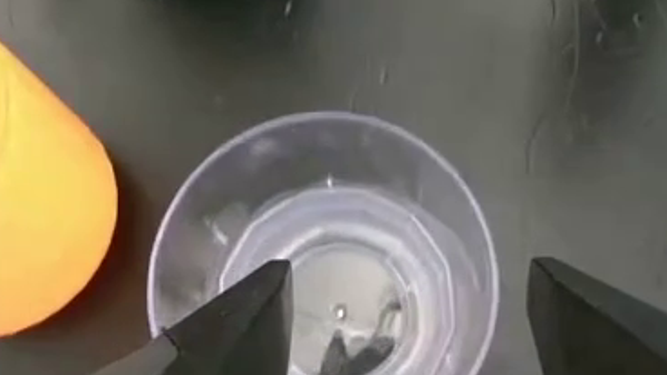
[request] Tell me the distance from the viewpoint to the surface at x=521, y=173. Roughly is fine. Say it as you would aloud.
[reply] twenty-two centimetres
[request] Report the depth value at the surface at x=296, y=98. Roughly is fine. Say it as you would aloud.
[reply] twenty-three centimetres
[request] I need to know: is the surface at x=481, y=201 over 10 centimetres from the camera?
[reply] yes
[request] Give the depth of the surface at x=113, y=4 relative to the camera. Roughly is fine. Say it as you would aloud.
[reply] twenty-five centimetres
